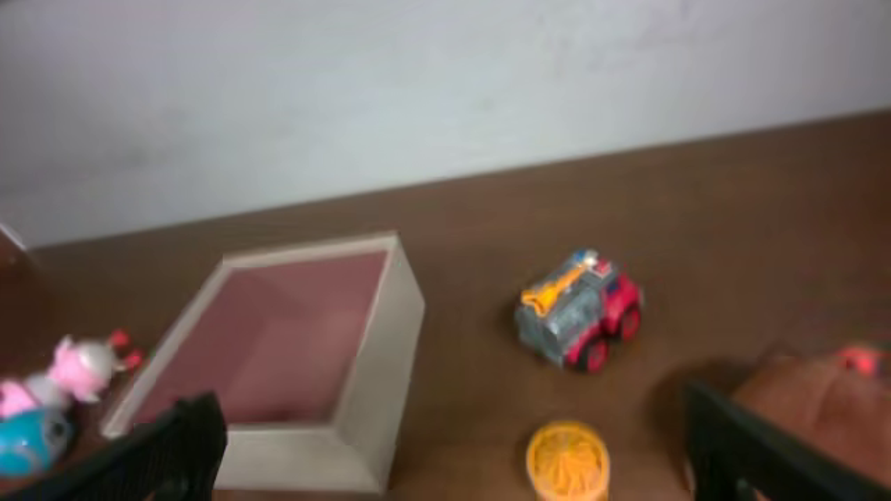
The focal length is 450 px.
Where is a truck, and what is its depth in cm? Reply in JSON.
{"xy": [578, 309], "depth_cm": 32.7}
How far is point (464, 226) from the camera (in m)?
0.561
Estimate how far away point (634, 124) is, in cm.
57.7
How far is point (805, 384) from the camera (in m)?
0.226
